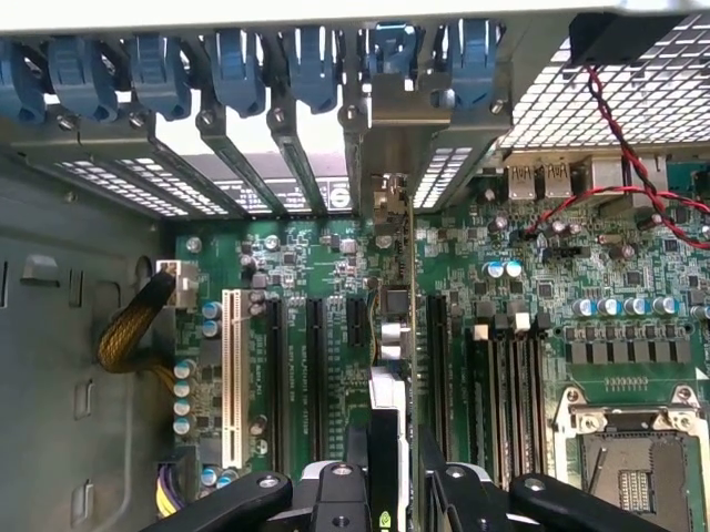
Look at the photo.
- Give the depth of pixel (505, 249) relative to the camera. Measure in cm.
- Roughly 22.8 cm.
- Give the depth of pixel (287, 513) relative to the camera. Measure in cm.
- Roughly 9.7 cm.
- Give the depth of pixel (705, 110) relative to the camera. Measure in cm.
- Roughly 16.0 cm.
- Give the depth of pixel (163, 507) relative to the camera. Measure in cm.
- Roughly 18.6 cm.
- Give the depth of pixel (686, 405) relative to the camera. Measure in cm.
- Roughly 21.6 cm.
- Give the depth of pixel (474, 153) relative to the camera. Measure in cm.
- Roughly 14.1 cm.
